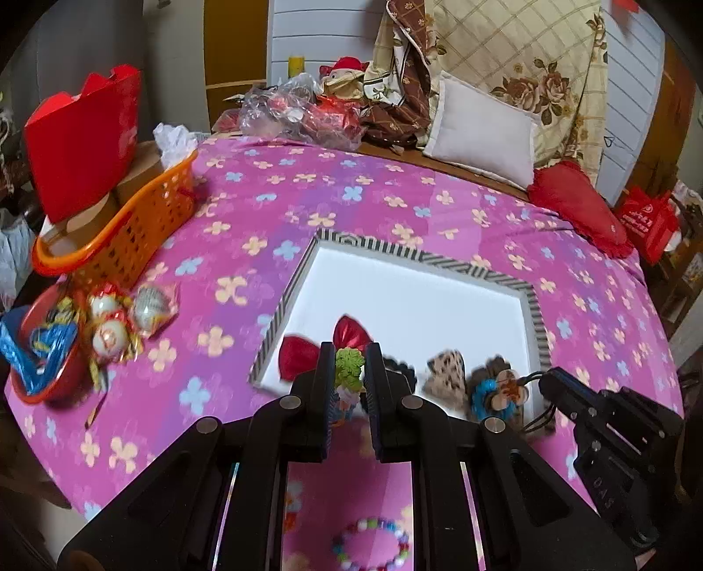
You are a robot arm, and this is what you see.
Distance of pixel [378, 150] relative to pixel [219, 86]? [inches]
~33.3 inches

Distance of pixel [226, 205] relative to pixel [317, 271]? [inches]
~9.3 inches

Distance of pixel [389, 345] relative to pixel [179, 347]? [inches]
~9.6 inches

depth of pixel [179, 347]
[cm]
Roughly 26.8 centimetres.

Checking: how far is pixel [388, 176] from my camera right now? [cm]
Pixel [388, 176] sits about 56.5 centimetres away.

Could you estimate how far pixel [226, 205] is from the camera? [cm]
Depth: 44.3 centimetres.

